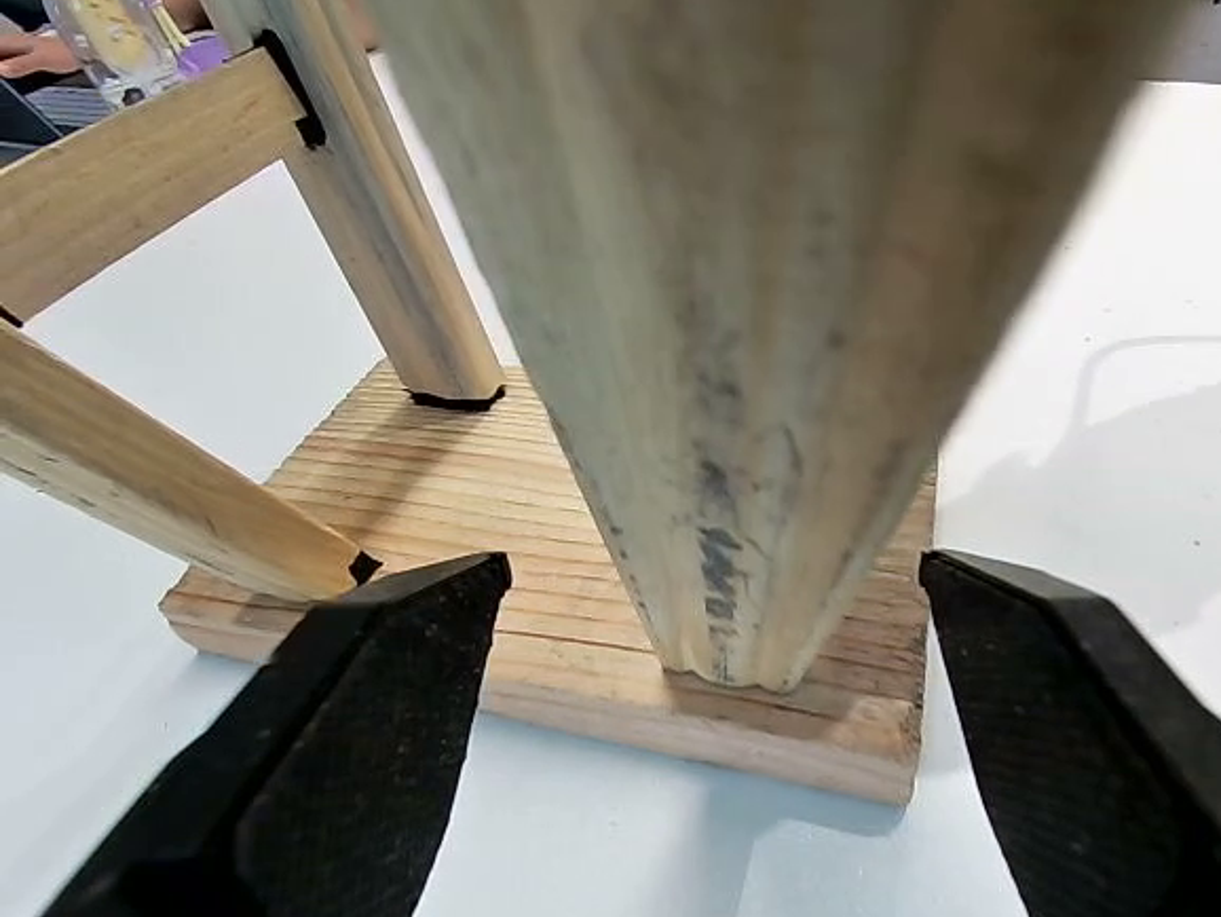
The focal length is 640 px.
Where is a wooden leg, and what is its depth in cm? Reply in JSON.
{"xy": [77, 442], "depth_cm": 13.1}
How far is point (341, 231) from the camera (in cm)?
21.5
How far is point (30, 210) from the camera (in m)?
0.13
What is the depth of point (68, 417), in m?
0.13
